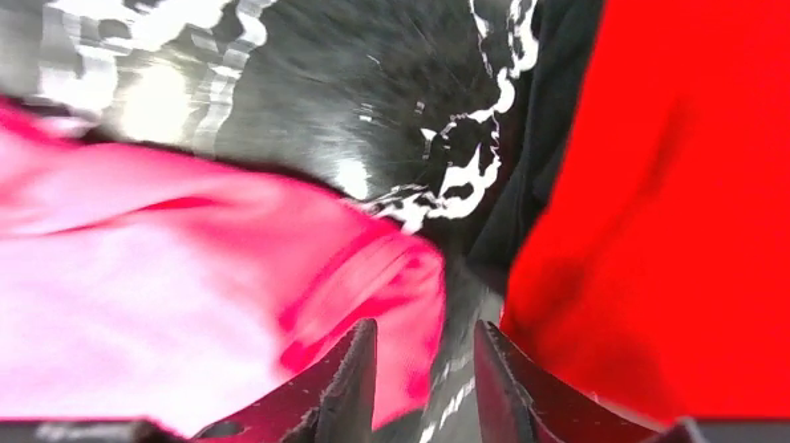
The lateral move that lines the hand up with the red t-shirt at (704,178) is 57mm right.
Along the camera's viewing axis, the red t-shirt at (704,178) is 104mm out.
